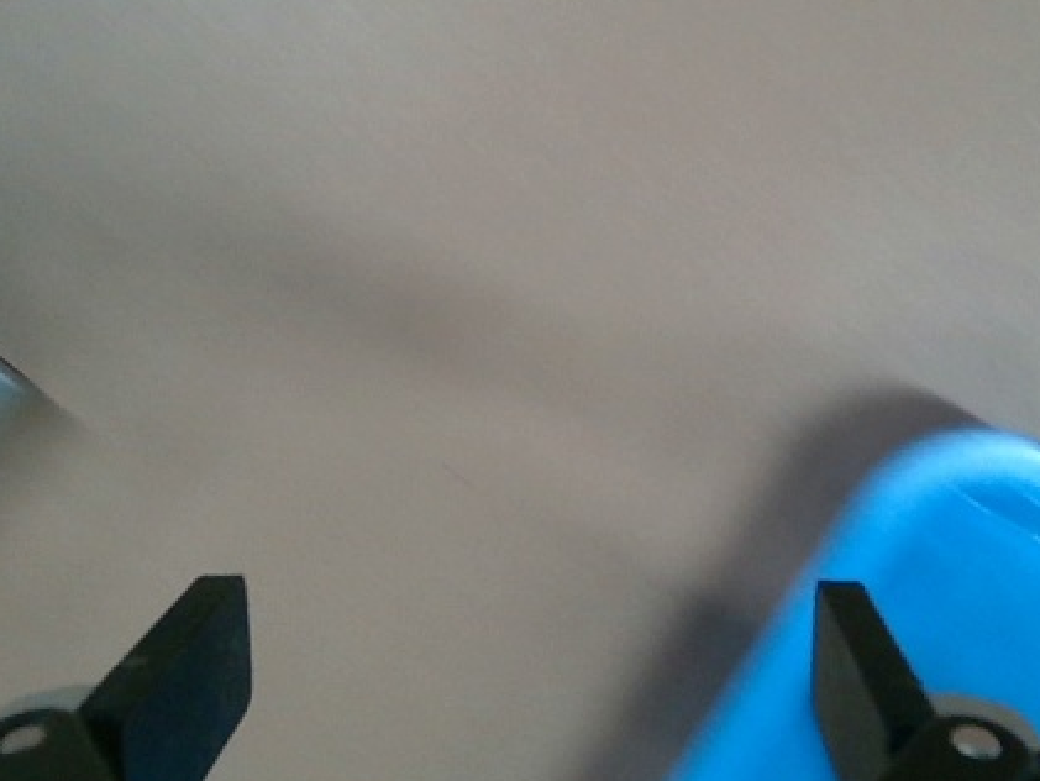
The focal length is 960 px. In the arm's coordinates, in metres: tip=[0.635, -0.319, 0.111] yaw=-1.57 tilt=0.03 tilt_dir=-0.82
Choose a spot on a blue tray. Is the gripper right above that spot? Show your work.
Blue tray: pixel (1031, 591)
Spot straight below the gripper: (548, 455)
Gap right in the picture ≈ 0.142 m
Gap up in the picture ≈ -0.044 m
Picture right, in the arm's axes = (cos(yaw), sin(yaw)) = (cos(-1.57), sin(-1.57)) = (0.001, -1.000)
Picture up, in the arm's axes = (-sin(yaw), cos(yaw)) = (1.000, 0.001)
Move = gap right × picture right + gap up × picture up = 0.142 × (0.001, -1.000) + (-0.044) × (1.000, 0.001) = (-0.044, -0.142) m
Goal = tip + move = (0.635, -0.319) + (-0.044, -0.142) = (0.591, -0.461) m
Distance to move = √((-0.044)² + (-0.142)²) = 0.149 m
Lined up (within 0.02 m)? 0.149 ≥ 0.02, so no
